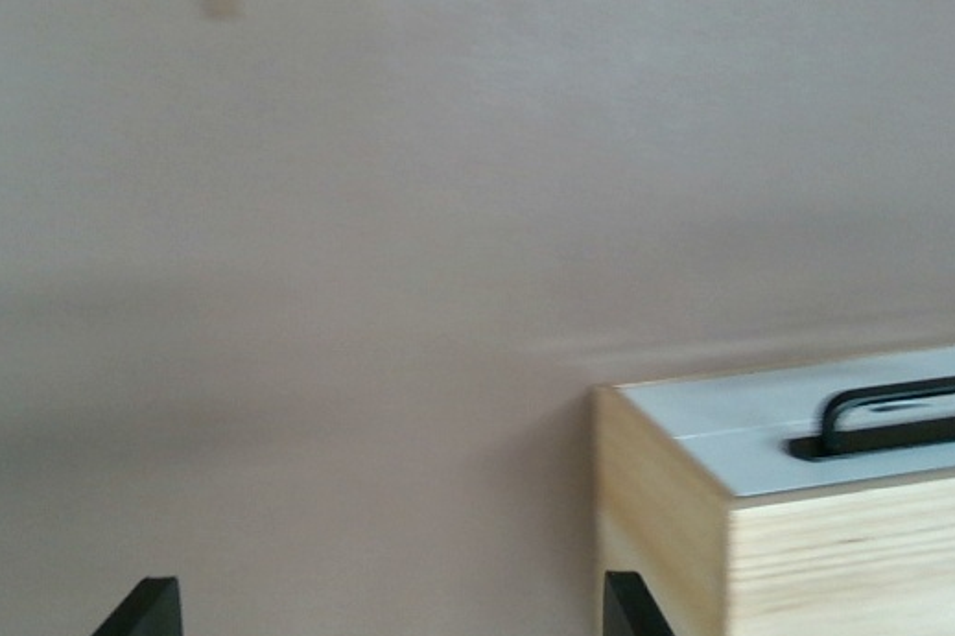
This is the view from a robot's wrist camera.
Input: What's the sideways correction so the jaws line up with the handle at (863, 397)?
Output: 25.7 centimetres right.
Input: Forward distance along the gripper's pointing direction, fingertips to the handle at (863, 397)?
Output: 25.2 centimetres in the pointing direction.
